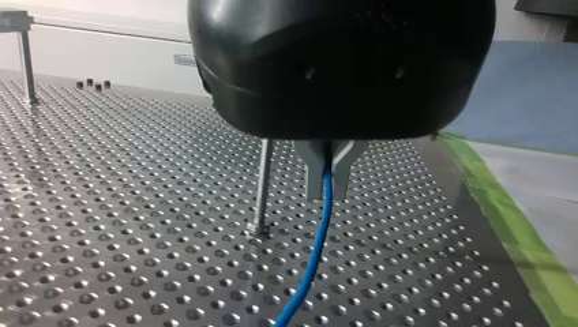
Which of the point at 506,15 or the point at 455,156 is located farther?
the point at 506,15

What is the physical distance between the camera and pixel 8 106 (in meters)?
0.52

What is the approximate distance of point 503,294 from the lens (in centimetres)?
28.1

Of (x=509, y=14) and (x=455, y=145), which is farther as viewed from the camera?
(x=509, y=14)

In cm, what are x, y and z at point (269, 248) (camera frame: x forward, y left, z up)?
(29.6, 1.8, -5.2)

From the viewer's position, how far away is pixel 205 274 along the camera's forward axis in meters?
0.26

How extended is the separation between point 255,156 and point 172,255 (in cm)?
20.5

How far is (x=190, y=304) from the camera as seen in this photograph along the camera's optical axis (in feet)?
0.77

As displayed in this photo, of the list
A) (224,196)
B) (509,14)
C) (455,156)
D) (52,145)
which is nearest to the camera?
(224,196)

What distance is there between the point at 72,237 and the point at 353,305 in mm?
191

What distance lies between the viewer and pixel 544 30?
120.0 centimetres

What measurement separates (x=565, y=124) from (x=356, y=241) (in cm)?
66.6

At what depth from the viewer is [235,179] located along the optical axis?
401 millimetres

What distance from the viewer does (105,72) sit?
1150mm

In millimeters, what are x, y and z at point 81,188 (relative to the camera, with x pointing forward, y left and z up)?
(346, 177, -10)

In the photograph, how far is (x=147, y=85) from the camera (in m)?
1.15

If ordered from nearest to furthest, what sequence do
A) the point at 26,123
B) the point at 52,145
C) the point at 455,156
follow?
the point at 52,145
the point at 26,123
the point at 455,156

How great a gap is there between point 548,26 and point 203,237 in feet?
4.23

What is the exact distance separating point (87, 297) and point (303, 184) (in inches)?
8.82

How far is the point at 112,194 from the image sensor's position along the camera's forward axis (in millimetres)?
344

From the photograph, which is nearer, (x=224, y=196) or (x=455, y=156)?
(x=224, y=196)

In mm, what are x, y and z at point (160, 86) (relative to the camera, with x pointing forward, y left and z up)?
(1154, 371, 250)

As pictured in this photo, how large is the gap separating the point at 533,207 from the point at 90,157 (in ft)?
1.49
